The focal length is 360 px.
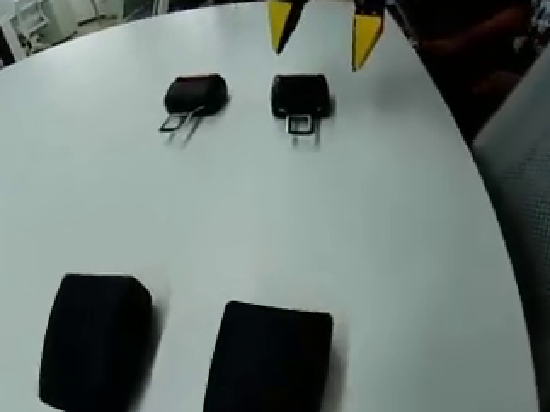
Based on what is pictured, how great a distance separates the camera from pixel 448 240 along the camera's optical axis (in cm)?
21.1

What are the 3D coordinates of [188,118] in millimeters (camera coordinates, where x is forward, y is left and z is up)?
(315, 76, 81)

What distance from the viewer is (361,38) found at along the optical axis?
25.6cm

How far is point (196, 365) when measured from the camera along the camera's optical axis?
0.549ft

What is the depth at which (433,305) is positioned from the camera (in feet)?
0.597

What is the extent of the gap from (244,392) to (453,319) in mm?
121

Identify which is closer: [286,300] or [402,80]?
[286,300]

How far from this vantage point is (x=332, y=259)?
0.676ft

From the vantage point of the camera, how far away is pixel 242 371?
13.6cm

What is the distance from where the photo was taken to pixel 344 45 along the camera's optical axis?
1.370 ft

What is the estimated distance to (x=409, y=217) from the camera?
0.225m

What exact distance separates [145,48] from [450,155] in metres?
0.432

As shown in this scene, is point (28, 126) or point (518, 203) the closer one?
point (518, 203)

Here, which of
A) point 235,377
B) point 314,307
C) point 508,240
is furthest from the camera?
point 508,240

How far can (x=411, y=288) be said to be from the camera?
190mm

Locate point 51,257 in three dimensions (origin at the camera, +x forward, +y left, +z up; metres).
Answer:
(0.222, 0.159, -0.031)

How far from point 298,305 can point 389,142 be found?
16.0 cm

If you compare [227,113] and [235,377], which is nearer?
[235,377]

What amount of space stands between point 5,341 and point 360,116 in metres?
0.324

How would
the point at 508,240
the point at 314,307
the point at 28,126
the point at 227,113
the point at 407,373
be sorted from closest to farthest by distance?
1. the point at 407,373
2. the point at 314,307
3. the point at 508,240
4. the point at 227,113
5. the point at 28,126

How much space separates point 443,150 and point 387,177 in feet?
0.215

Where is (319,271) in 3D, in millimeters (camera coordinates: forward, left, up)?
(201, -25, -37)
